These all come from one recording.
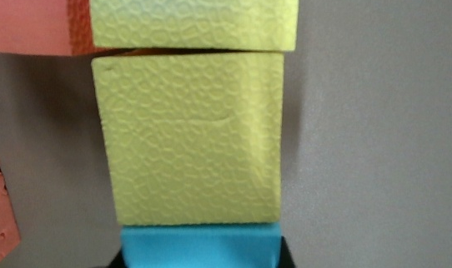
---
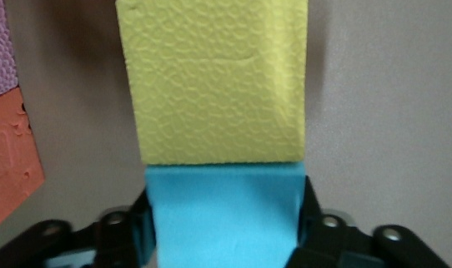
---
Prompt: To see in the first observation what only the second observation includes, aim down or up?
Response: down

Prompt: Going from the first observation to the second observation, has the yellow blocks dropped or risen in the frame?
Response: risen

